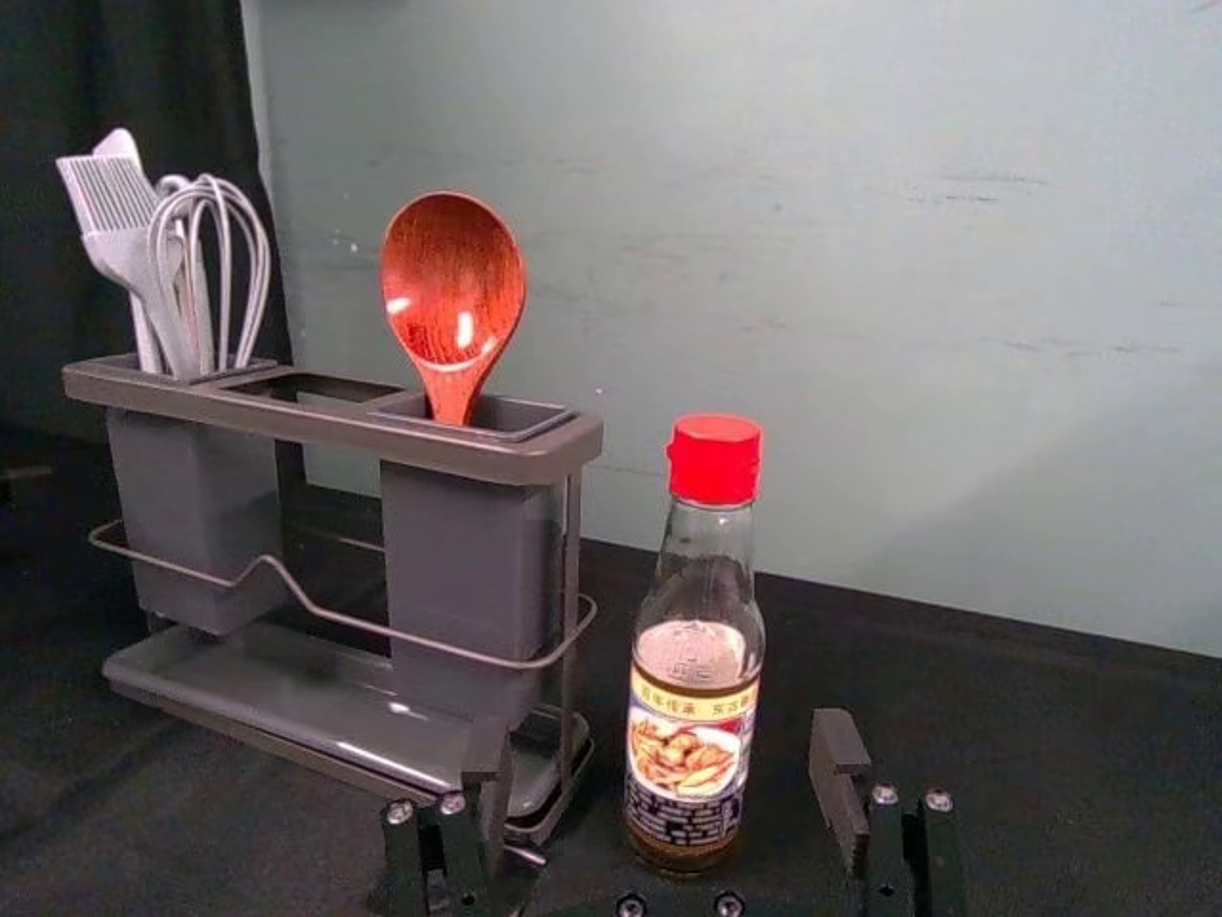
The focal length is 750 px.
[request] Which is farther out, the bottle or the spoon?
[reply] spoon
[request] Is the breadth of the bottle smaller than 9 cm? Answer yes or no.
[reply] yes
